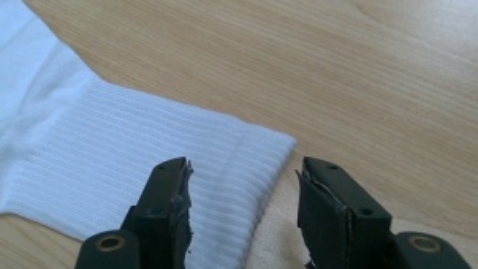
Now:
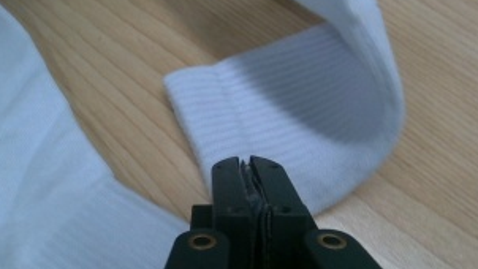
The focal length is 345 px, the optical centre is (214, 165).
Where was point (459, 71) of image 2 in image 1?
[169, 16]
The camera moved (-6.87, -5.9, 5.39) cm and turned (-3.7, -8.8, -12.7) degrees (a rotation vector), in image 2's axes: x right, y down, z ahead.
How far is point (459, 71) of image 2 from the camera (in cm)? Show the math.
Same point in image 1: (169, 16)
Lens distortion: small
Corrected for the turn = (169, 16) rotated by (3.7, 8.8, 12.7) degrees = (259, -12)
Disparity in x = 259 - 459 = -200 px
Pixels from centre = 259 - 214 = 45 px
Depth = (focal length · move right - pixels from centre · move ahead) / disparity = (345 · (-6.87) - 45 · 5.39) / (-200) = (-2370.15 - 242.55) / (-200) = -2612.7 / (-200) = 13.1 cm
